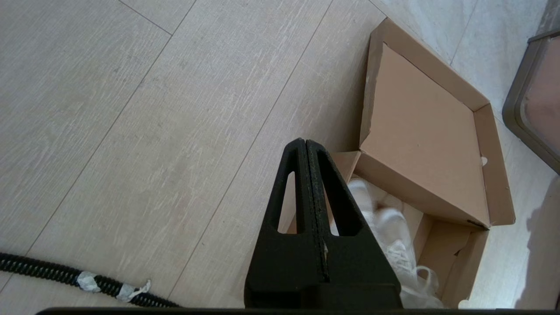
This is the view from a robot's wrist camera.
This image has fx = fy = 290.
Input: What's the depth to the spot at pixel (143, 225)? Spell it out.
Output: forty-three centimetres
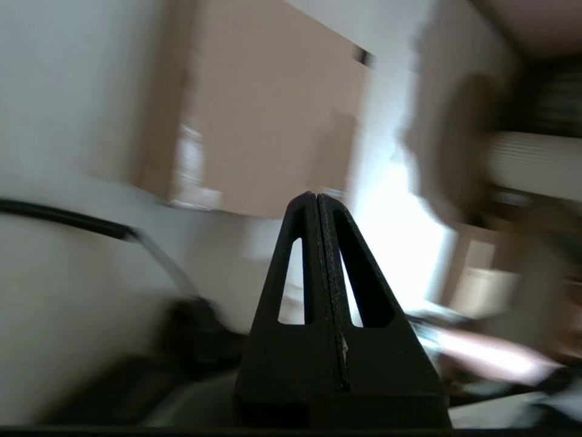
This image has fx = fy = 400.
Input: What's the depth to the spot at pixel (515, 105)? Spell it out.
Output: one hundred twelve centimetres
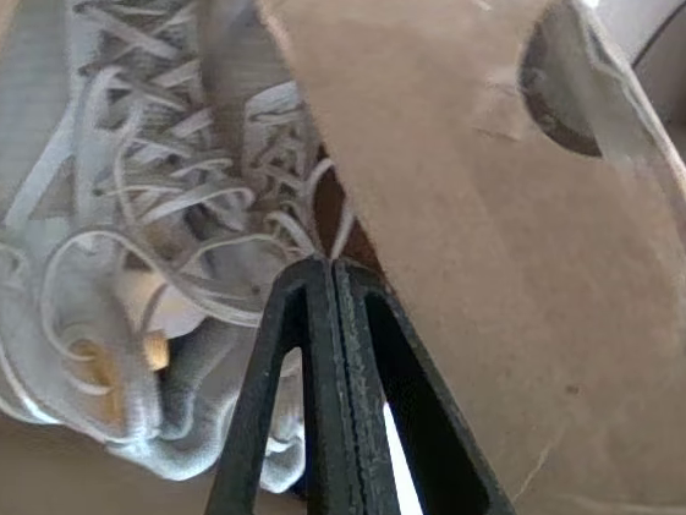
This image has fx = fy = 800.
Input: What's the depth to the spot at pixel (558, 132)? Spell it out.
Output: eleven centimetres
